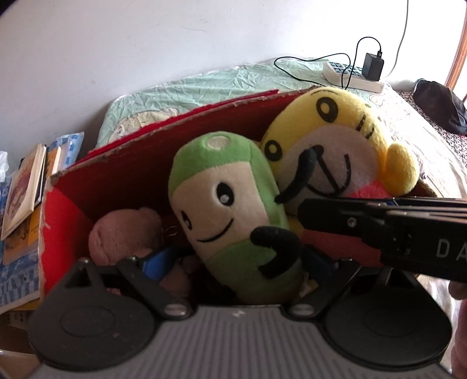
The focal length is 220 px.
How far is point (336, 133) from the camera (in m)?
0.134
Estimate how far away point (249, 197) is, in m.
0.127
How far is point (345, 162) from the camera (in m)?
0.134
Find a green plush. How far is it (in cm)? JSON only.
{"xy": [222, 187], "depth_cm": 12.4}
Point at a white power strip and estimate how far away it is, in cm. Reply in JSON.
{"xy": [333, 70], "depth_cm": 43.4}
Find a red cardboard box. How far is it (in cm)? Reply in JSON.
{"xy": [125, 174], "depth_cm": 18.0}
